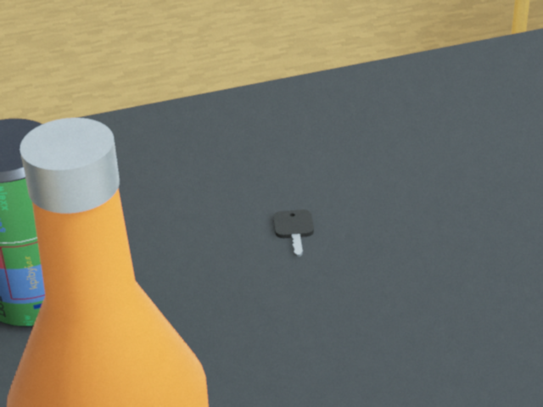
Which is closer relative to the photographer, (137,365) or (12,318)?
(137,365)

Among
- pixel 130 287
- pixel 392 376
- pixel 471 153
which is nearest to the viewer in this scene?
pixel 130 287

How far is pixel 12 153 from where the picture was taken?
691 millimetres

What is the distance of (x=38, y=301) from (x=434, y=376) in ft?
0.821

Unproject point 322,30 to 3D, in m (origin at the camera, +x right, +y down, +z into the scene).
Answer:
(0.126, -0.425, 2.857)

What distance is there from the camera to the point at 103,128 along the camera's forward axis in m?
0.382

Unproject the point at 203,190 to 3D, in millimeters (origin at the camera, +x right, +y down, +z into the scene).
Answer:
(-51, -10, 863)

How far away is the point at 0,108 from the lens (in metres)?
2.611

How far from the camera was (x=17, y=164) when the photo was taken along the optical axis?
0.682 meters

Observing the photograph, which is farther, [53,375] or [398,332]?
[398,332]

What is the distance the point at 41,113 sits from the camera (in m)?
2.589

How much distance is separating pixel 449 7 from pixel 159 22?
28.61 inches

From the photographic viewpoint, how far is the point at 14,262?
2.335ft

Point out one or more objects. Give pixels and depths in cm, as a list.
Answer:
- key (293, 226): 81.9 cm

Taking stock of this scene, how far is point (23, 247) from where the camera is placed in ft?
2.315

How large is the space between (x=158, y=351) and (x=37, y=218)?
0.229ft

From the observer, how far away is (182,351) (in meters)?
0.437

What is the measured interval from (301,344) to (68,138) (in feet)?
1.239
